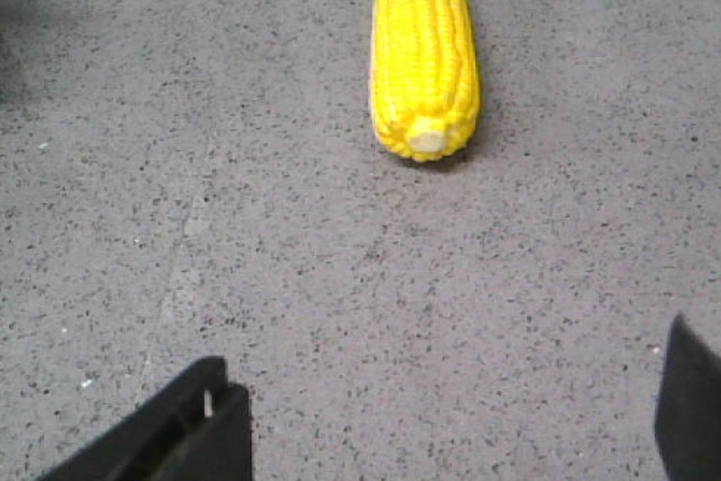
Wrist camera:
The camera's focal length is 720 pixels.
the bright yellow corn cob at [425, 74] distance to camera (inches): 13
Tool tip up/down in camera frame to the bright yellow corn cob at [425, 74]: up
